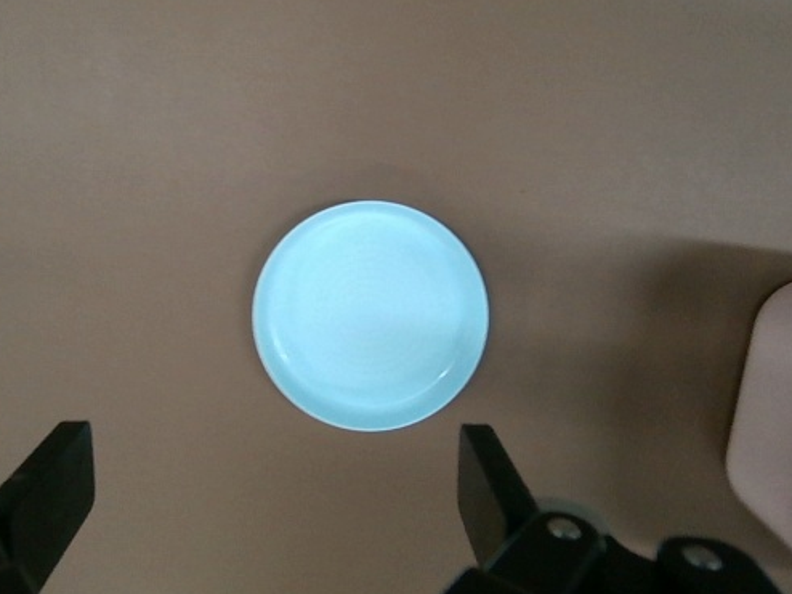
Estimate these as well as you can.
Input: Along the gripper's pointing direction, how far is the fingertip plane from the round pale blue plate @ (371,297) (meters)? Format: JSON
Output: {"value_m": 0.343}
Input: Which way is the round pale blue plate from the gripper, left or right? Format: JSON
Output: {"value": "right"}
